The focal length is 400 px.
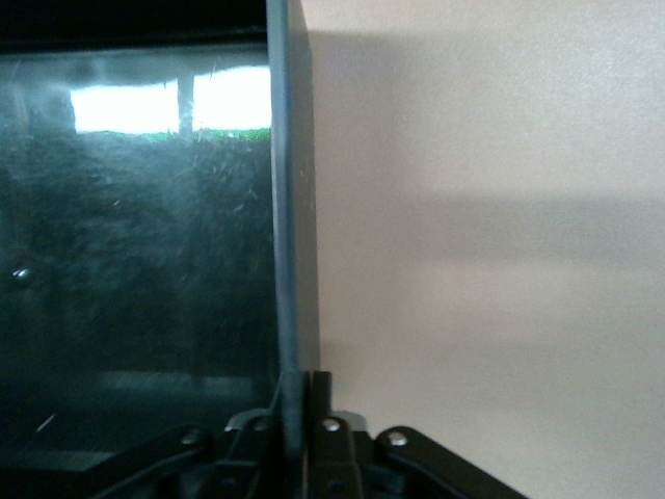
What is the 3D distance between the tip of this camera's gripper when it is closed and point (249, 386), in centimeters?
4.9

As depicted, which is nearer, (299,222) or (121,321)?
(299,222)

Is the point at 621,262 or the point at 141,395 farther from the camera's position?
the point at 141,395

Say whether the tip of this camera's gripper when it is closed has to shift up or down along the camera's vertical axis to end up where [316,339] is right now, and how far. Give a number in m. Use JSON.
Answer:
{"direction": "up", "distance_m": 0.022}

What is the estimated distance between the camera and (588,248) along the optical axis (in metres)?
0.177

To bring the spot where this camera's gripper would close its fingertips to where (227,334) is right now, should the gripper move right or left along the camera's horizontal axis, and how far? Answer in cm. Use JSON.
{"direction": "left", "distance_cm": 4.2}

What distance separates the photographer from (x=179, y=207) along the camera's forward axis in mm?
187

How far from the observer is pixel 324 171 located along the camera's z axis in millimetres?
176

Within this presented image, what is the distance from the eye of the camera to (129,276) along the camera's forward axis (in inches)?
7.73

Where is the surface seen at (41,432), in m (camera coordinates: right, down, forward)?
(-0.159, 0.099, 0.216)

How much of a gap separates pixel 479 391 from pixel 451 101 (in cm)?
13.7

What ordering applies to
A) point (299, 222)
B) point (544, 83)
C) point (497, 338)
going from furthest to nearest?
point (497, 338) → point (544, 83) → point (299, 222)

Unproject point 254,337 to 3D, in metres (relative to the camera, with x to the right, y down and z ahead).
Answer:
(-0.040, 0.042, 0.196)

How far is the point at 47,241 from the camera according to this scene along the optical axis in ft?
0.646

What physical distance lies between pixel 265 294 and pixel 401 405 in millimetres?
89

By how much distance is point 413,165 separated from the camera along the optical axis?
17.3 cm

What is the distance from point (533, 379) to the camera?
194mm

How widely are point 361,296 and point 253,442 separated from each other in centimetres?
9.4

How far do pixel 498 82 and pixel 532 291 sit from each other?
93 mm

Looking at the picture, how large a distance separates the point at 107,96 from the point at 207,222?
0.235 feet

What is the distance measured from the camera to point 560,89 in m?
0.162

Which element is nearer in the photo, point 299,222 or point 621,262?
point 299,222

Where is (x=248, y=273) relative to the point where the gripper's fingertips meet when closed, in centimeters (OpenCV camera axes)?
(-3.0, -4.9, 2.7)

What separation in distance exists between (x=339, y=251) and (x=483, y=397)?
0.103 meters

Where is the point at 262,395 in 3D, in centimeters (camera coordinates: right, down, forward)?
(-3.6, 7.2, 20.0)

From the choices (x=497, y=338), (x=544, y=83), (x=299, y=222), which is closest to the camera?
(x=299, y=222)

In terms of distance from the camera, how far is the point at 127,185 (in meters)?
0.188
